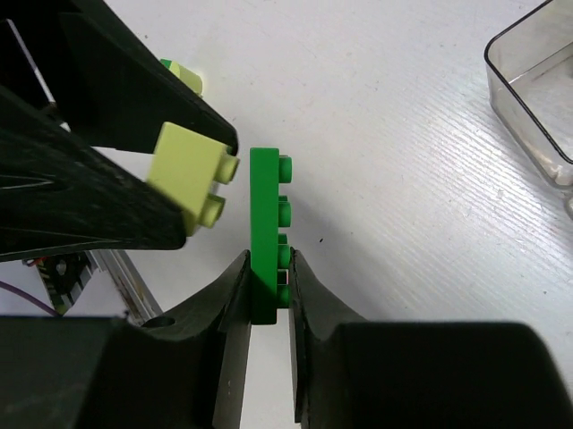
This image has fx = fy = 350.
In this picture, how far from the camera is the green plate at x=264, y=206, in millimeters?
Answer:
119 millimeters
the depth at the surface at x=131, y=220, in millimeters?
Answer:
100 millimeters
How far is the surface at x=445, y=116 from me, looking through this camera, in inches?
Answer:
9.4 inches
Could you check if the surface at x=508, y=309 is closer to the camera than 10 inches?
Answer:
yes
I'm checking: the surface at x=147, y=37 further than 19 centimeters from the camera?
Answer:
yes
